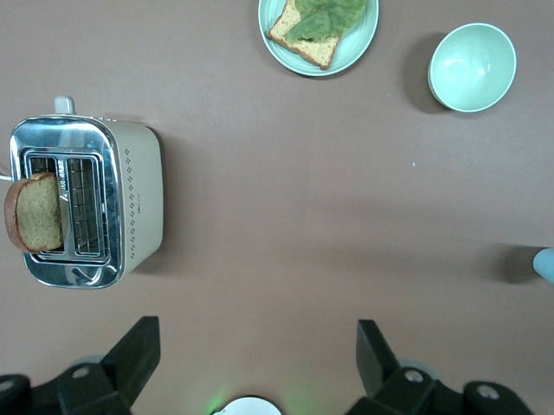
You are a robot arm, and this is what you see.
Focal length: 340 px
Quick one: depth of the point at [487, 385]? Roughly is fine.
4 inches
Quick one: depth of the point at [47, 165]? Roughly is fine.
18 inches
Quick one: depth of the point at [35, 124]? Roughly is fine.
18 inches
Quick one: depth of the point at [253, 179]? Roughly is fine.
25 inches
Quick one: depth of the point at [458, 303]? Roughly is fine.
26 inches
Quick one: depth of the point at [151, 233]? Roughly is fine.
23 inches
What's the range from the camera to the point at [458, 78]? Roughly is fine.
23 inches
